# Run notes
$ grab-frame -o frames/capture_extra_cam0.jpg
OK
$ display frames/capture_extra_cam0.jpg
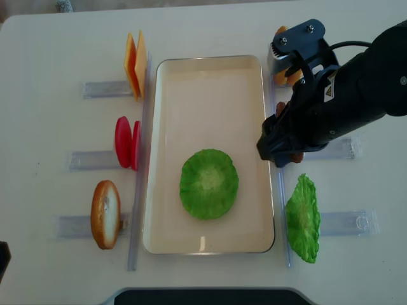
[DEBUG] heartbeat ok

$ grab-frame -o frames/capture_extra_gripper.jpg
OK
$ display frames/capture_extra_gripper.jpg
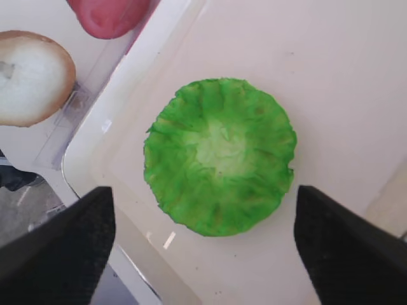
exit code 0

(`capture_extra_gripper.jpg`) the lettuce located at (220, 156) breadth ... 11.7 cm
